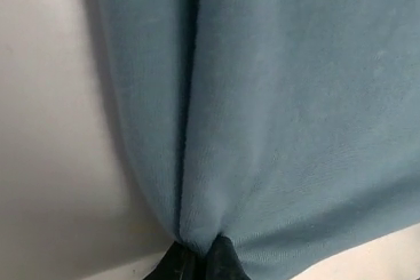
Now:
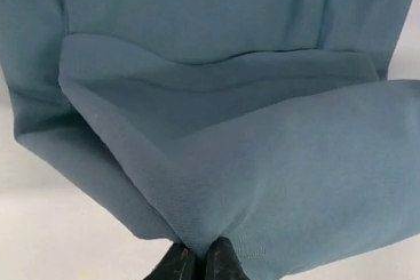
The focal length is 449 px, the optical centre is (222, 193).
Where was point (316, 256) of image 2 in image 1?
moved
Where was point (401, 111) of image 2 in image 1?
out of view
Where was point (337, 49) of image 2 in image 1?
out of view
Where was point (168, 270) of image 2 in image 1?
on the gripper
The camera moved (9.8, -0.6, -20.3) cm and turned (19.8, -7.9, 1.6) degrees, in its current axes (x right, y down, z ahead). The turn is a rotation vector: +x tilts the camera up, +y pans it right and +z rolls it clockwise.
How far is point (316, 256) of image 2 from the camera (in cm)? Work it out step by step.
Same point in image 1: it moved, so can't triangulate
Depth ≈ 19.4 cm
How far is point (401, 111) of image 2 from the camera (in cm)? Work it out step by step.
Same point in image 1: out of view, so can't triangulate
Depth ≈ 21.1 cm
